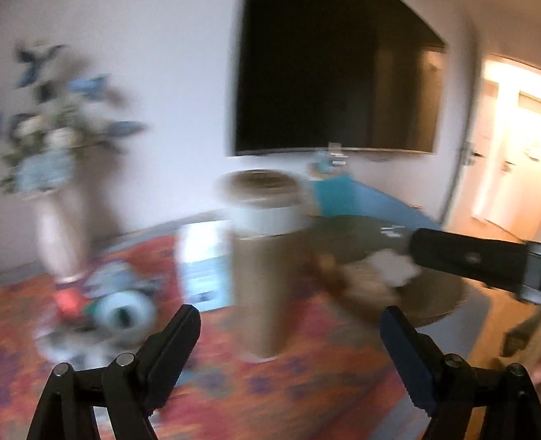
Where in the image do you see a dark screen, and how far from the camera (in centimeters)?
(331, 66), 50.2 centimeters

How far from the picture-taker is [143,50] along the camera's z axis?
356 millimetres

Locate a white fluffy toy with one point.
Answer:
(393, 268)

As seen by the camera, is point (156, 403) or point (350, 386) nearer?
point (156, 403)

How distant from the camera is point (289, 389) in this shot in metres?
0.217

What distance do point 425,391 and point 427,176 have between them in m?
1.554

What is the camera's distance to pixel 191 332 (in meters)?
0.093

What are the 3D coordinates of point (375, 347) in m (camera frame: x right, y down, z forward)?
(0.128, 0.156, 0.264)

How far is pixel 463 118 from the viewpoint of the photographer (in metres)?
1.306

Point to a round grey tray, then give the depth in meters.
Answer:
(364, 231), 0.429 meters

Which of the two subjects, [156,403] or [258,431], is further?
[258,431]

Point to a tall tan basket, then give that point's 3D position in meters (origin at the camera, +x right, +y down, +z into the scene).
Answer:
[263, 260], at (-0.005, 0.029, 0.181)

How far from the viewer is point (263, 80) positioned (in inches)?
16.99

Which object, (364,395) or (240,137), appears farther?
(240,137)

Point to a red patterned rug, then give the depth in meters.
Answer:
(248, 395), 0.209 meters

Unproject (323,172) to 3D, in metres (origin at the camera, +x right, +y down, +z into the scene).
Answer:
(0.115, -0.105, 0.535)

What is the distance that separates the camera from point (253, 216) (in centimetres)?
16.3

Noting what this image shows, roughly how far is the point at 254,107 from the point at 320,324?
39.1 centimetres

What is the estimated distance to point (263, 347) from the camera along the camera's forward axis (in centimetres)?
24.0

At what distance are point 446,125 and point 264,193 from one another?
157.5 centimetres

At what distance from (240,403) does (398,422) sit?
0.544 feet

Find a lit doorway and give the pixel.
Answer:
[516, 148]

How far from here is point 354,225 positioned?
0.439 m
